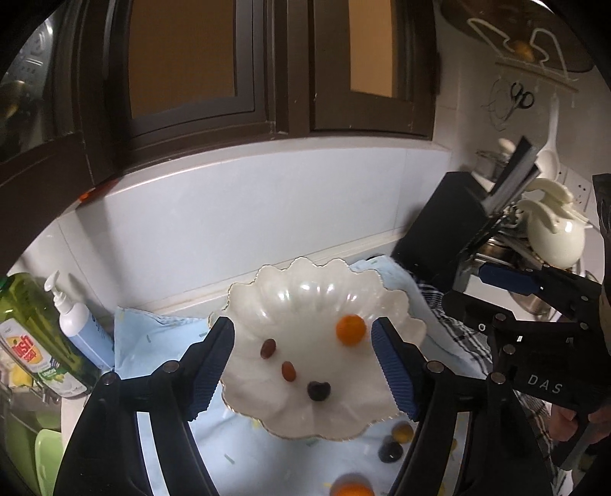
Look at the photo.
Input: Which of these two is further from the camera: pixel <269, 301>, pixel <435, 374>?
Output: pixel <269, 301>
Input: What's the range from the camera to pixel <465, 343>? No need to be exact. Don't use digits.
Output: thirty centimetres
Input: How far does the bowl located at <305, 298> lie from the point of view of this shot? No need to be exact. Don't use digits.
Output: thirty-eight centimetres
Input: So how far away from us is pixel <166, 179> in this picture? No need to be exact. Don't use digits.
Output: twenty-four centimetres
